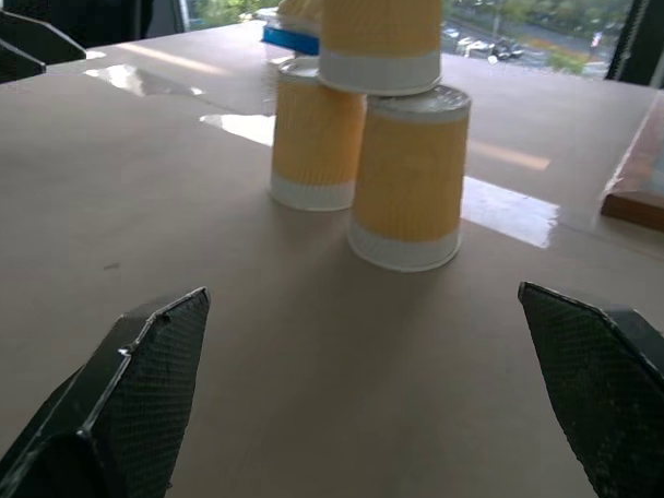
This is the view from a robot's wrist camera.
Question: So how much further back is the spot at pixel <428, 191> than the spot at pixel <528, 291>, then?
A) 10 inches
B) 5 inches
C) 2 inches
Answer: B

Question: From the spot at pixel <147, 455>, how far is the spot at pixel <428, 191>?
A) 15 inches
B) 7 inches
Answer: B

Question: What's the z-distance of the spot at pixel <447, 111> from the camera?
A) 5 inches
B) 8 inches
Answer: B

Question: What's the distance to the spot at pixel <533, 188> from the camera position?
A) 13 inches
B) 26 inches
C) 6 inches
Answer: A

Question: Could you estimate how far the spot at pixel <427, 177> is from the camera?
A) 9 inches
B) 5 inches
Answer: A

Question: distance camera the spot at pixel <93, 83>
A) 41 inches
B) 21 inches
Answer: B

Question: What's the camera's distance to the spot at pixel <147, 455>?
A) 3 inches
B) 1 inch
C) 2 inches
Answer: A

Question: What's the 3D distance the spot at pixel <528, 291> to the spot at pixel <427, 177>?
A) 9 inches
B) 25 inches
C) 5 inches
D) 15 inches
Answer: C

